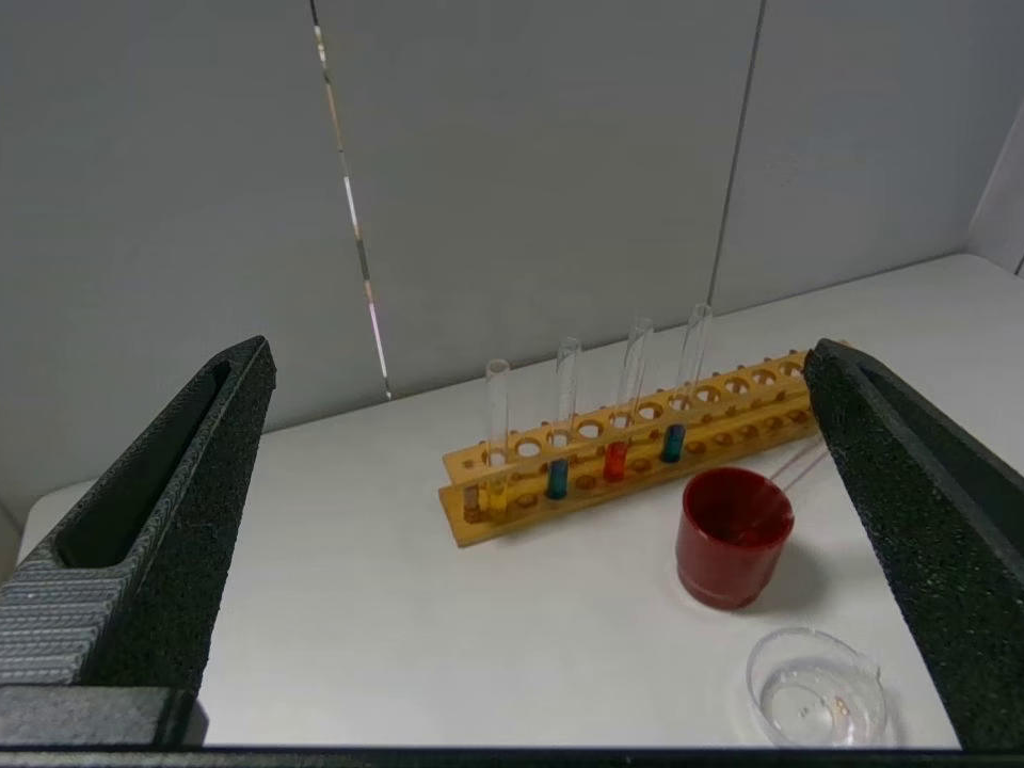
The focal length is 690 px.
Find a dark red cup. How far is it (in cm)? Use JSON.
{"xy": [739, 513], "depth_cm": 56.6}
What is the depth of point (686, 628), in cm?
53.7
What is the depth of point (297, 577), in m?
0.594
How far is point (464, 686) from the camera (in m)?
0.515
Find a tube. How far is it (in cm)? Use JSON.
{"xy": [635, 355], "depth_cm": 76.7}
